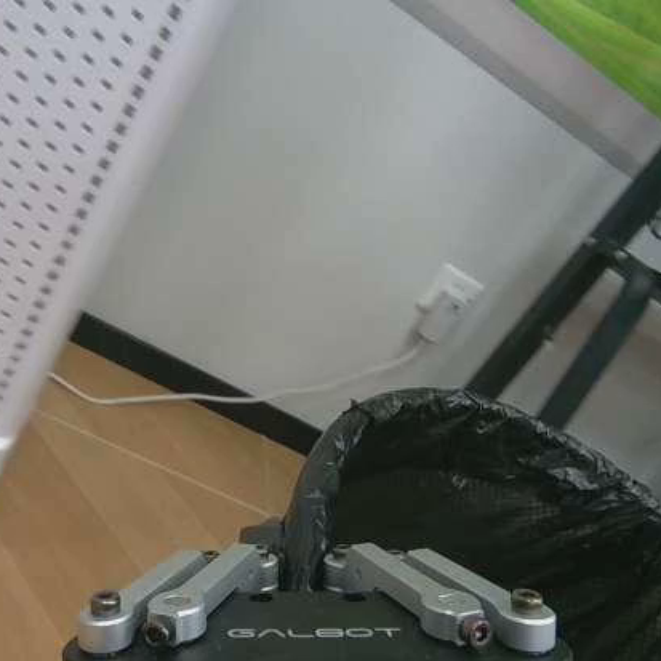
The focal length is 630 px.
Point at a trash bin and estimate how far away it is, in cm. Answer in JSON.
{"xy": [456, 472], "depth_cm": 28.0}
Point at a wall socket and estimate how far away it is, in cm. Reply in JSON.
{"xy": [453, 292], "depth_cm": 106.0}
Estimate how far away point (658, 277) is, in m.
0.82
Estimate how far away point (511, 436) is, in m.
0.27
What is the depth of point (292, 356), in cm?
111.6
